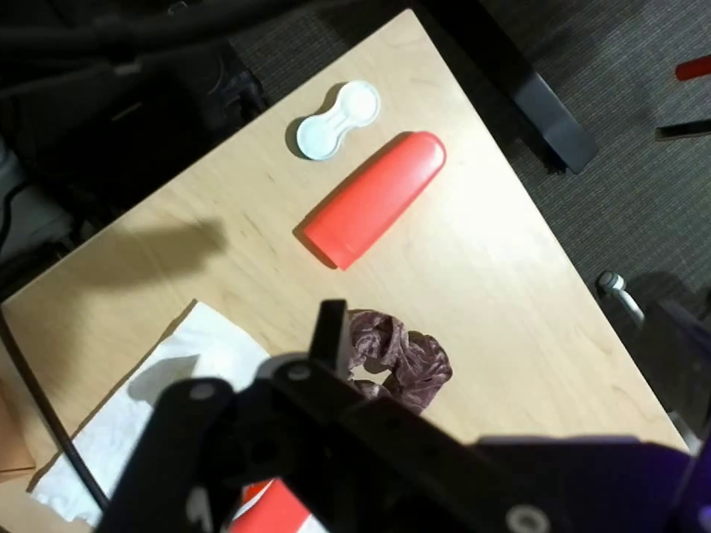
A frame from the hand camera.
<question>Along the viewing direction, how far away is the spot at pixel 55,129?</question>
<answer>856 millimeters</answer>
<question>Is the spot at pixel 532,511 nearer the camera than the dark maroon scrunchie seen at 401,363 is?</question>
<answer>yes</answer>
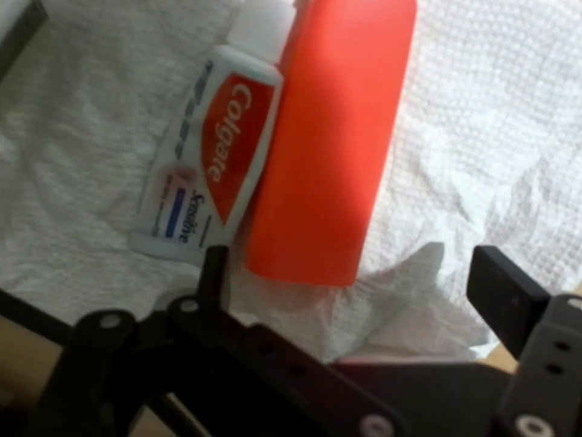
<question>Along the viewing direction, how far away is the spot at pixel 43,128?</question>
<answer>151 millimeters</answer>
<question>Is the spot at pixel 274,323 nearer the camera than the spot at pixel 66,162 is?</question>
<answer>no</answer>
